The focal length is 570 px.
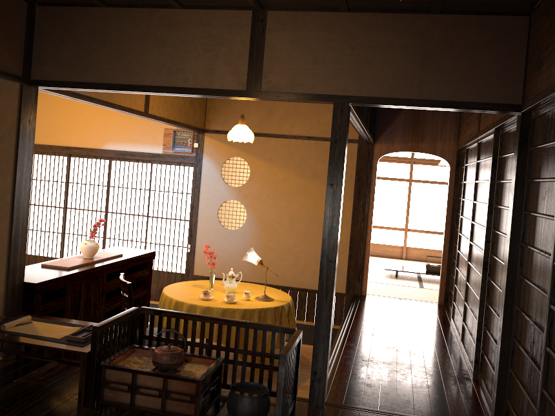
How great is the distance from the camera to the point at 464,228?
6060mm

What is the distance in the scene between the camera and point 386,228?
11673 mm

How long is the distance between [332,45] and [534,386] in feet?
7.62

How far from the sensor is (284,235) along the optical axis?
7.80m

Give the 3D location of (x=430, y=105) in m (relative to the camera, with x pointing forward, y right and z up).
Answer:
(3.60, 0.97, 0.65)

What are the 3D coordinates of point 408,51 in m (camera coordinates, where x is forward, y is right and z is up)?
(3.62, 0.83, 1.00)

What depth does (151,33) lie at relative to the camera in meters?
3.97

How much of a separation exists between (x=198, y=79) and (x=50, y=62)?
45.5 inches

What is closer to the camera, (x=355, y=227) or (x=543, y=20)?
(x=543, y=20)

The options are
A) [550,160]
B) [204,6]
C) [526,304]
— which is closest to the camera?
[550,160]

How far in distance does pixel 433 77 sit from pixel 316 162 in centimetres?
411

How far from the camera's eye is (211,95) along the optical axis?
153 inches

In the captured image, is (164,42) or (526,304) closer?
(526,304)

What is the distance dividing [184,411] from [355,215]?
465 centimetres

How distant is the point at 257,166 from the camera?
7845mm

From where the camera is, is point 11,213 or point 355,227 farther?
point 355,227

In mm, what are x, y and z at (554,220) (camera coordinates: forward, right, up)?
(2609, 1260, -58)

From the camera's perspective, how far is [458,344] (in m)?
5.61

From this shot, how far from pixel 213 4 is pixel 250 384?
2497 mm

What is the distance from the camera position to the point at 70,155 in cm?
848

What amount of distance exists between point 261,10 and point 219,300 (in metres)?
2.84

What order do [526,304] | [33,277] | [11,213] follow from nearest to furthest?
[526,304], [11,213], [33,277]

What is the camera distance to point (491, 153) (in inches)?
185
